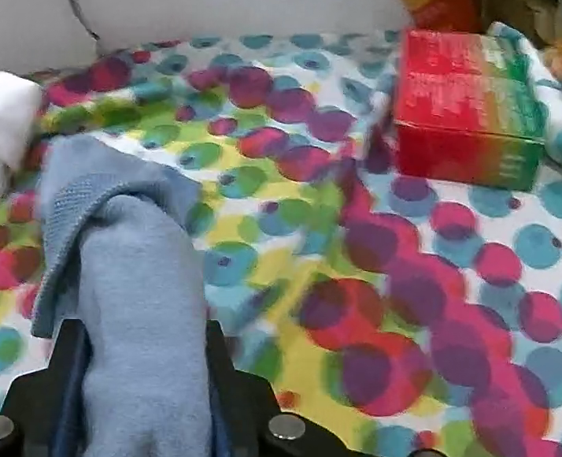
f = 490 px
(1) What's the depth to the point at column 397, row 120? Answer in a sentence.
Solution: The camera's distance to the point at column 397, row 120 comes out to 8.6 inches.
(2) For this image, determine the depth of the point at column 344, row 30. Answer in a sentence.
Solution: From the lens, the point at column 344, row 30 is about 14.1 inches away.
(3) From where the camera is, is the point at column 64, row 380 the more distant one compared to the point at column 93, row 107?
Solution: no
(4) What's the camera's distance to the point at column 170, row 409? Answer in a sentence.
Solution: In camera coordinates, the point at column 170, row 409 has a depth of 3.2 inches.
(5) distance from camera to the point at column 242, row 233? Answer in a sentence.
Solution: The range from the camera to the point at column 242, row 233 is 8.4 inches.
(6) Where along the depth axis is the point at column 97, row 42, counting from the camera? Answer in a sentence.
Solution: The distance between the lens and the point at column 97, row 42 is 14.1 inches.
